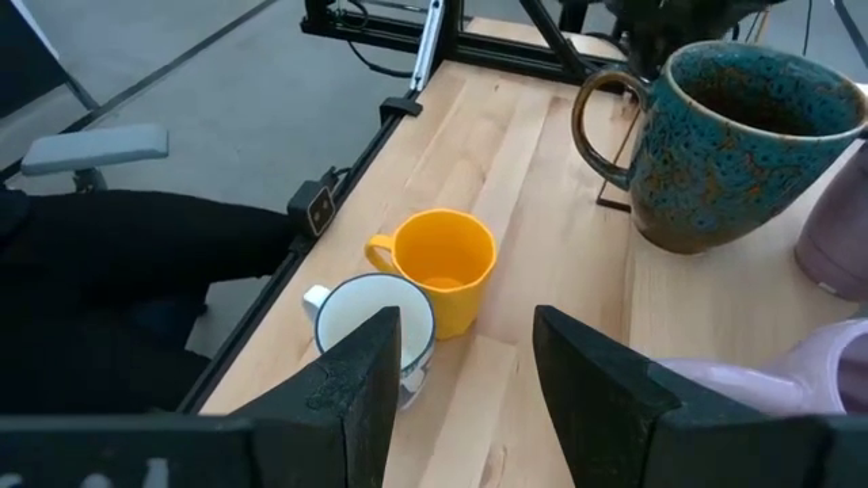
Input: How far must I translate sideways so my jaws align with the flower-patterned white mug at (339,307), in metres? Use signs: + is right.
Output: -0.079
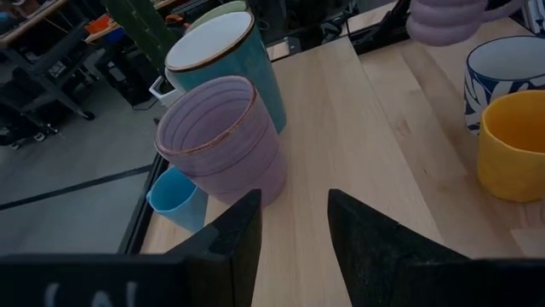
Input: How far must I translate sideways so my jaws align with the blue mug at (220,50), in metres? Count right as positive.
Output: -0.055
